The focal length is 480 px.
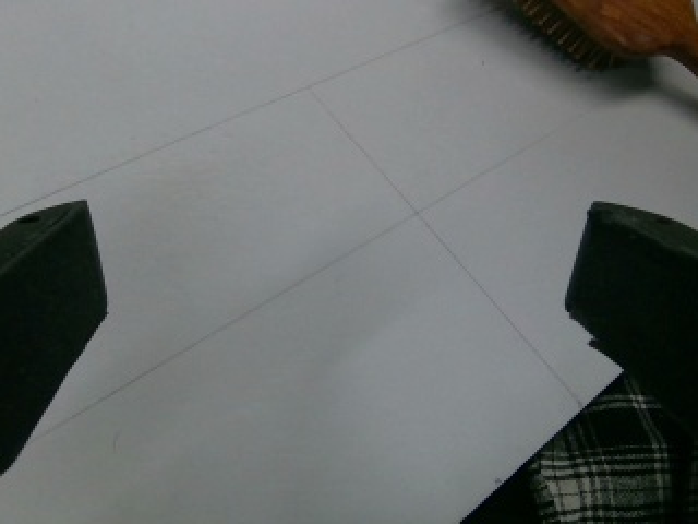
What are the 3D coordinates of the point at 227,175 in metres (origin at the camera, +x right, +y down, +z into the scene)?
(-0.057, -0.041, 0.219)

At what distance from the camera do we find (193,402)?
17.1 cm

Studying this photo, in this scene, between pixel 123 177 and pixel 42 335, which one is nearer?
pixel 42 335

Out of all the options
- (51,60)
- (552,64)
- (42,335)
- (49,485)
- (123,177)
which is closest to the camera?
(42,335)

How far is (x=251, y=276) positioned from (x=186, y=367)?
4.6cm

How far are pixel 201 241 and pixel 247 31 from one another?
0.138 m

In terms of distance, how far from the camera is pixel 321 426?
0.579ft

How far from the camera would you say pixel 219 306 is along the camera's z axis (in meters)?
0.189

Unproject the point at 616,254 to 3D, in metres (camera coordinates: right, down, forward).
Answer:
(0.047, -0.001, 0.087)

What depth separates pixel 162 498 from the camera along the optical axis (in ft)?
0.507

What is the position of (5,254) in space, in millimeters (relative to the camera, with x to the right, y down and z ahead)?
(-48, -1, 61)

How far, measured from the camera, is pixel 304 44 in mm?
268

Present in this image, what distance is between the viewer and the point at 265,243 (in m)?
0.206

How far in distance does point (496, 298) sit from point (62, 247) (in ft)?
0.604

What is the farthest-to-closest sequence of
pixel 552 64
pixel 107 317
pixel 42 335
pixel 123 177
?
pixel 552 64 → pixel 123 177 → pixel 107 317 → pixel 42 335

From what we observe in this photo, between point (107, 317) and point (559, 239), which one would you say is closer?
point (107, 317)

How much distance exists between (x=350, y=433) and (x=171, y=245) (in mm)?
106

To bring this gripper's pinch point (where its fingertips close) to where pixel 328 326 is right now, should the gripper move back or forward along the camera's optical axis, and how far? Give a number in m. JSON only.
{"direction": "forward", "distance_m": 0.087}

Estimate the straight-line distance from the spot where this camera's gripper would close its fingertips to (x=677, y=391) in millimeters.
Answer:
68

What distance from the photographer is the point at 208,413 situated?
17.0 cm

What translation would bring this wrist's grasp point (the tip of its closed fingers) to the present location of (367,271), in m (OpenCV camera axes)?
(0.013, 0.009, 0.103)

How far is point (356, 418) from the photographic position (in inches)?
7.12

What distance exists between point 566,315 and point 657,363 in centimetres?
14.6

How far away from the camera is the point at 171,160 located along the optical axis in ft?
0.709

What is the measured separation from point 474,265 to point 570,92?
0.463 feet

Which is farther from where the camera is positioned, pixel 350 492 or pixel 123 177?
pixel 123 177

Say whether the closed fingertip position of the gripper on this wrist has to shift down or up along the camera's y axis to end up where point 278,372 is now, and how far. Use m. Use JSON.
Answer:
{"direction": "down", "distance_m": 0.047}
